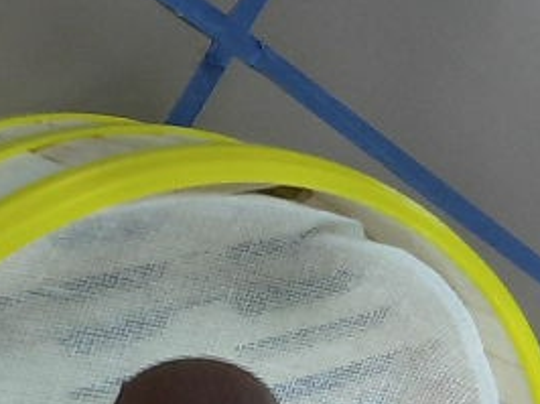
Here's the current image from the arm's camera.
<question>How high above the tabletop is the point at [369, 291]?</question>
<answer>3.6 inches</answer>
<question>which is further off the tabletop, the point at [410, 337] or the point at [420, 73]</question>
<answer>The point at [410, 337]</answer>
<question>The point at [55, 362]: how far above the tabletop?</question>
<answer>3.5 inches</answer>
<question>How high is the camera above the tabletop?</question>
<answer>11.8 inches</answer>
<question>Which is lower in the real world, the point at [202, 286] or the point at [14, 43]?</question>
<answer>The point at [14, 43]</answer>
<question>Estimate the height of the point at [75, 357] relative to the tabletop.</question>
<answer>3.5 inches</answer>
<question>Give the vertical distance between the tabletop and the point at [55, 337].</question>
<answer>3.5 inches</answer>
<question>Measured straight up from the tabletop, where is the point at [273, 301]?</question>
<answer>3.5 inches</answer>
